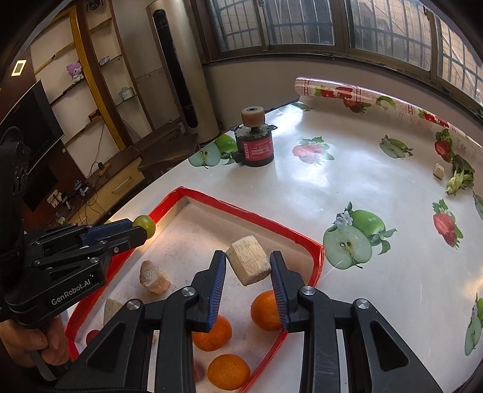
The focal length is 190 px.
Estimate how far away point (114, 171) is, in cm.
133.4
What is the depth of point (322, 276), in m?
0.17
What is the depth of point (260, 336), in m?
0.14
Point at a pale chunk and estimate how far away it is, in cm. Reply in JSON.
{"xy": [249, 264], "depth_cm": 10.8}
